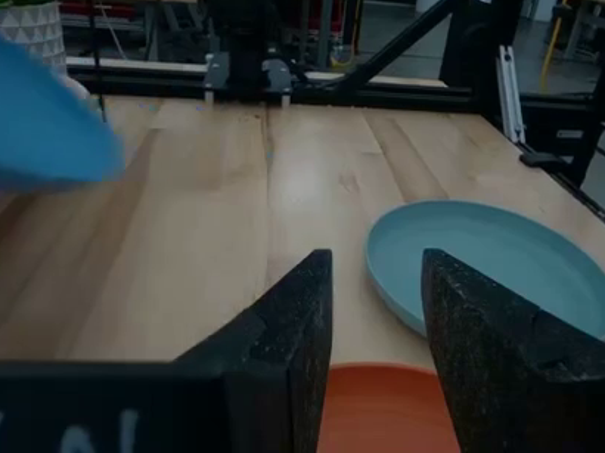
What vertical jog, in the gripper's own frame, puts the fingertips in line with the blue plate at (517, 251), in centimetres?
It's 13 cm down.
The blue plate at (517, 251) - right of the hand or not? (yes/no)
Yes
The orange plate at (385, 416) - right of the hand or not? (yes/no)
Yes
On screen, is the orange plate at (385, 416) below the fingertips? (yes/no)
Yes.
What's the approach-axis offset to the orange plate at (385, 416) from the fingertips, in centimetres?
Roughly 10 cm.
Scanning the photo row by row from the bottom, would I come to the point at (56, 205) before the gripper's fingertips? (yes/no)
No.
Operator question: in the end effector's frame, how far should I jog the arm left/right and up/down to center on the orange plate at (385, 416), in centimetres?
Shift 1 cm right and 14 cm down.
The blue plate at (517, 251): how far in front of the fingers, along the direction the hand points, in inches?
Something like 11 in.
